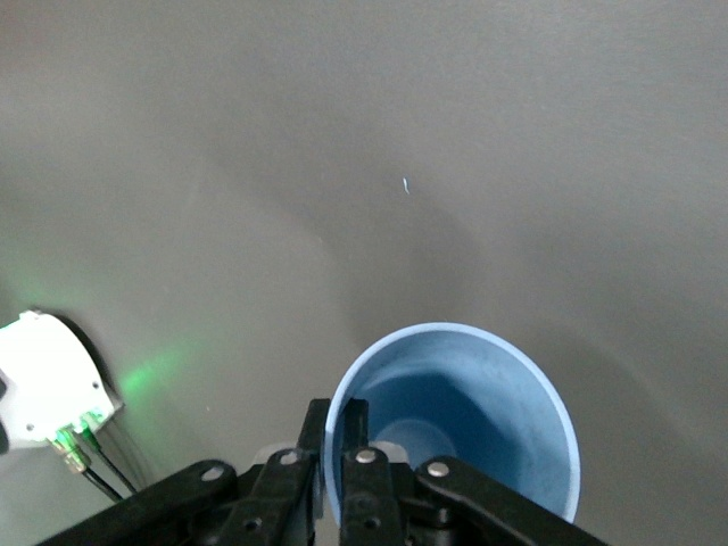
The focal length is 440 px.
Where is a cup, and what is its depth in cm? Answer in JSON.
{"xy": [456, 425], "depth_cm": 21.0}
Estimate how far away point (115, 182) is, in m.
0.393
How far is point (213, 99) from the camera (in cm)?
29.7
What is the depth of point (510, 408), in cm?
17.0
